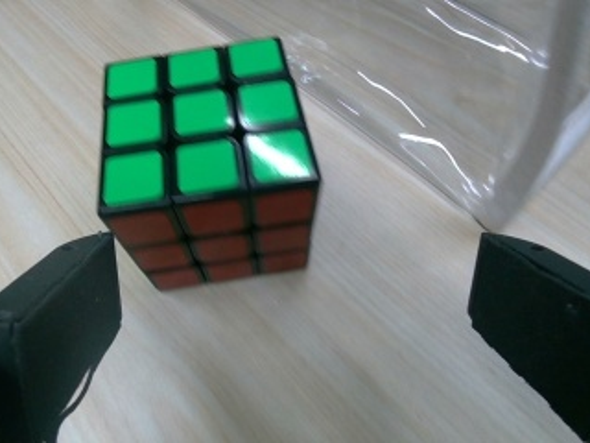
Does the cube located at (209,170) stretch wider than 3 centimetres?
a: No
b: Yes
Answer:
b
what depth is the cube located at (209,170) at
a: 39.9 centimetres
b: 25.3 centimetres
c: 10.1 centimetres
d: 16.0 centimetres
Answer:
c
